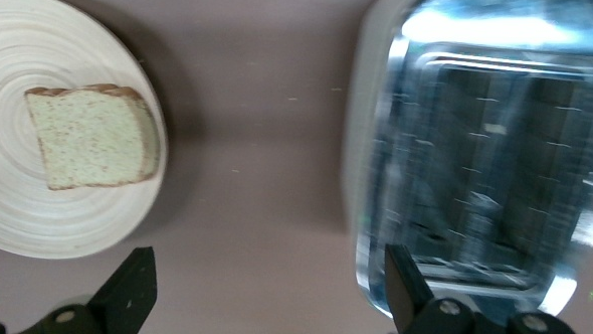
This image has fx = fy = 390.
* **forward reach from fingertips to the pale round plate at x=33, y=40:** 258 millimeters.
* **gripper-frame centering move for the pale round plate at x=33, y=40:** Left 262 millimeters / up 104 millimeters.
